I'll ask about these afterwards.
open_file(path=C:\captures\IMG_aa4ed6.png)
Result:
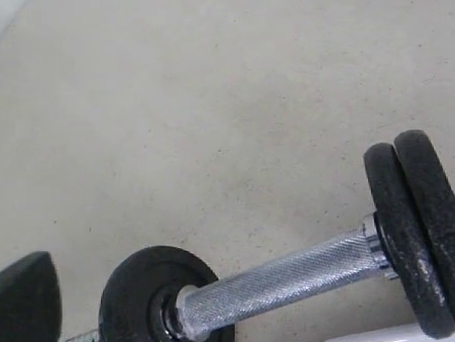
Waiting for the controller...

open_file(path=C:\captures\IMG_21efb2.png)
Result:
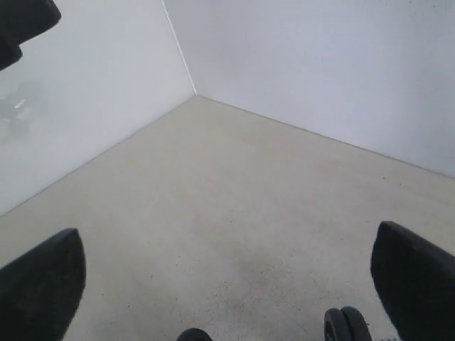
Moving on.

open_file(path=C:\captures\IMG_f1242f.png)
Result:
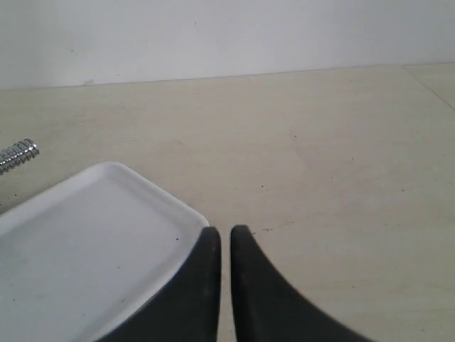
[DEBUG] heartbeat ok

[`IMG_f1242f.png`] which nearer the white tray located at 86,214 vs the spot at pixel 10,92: The white tray located at 86,214.
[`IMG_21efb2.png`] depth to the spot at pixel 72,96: 81.9 cm.
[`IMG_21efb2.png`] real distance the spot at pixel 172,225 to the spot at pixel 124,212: 12.9 cm.
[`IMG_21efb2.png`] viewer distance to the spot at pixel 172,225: 66.4 cm.
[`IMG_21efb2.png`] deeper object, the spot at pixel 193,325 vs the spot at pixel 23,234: The spot at pixel 23,234.
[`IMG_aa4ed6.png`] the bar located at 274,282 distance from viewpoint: 21.2 cm.
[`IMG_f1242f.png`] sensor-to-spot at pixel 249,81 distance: 68.8 cm.
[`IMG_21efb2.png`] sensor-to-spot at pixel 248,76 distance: 82.3 cm.
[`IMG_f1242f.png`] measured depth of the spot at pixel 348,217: 37.8 cm.
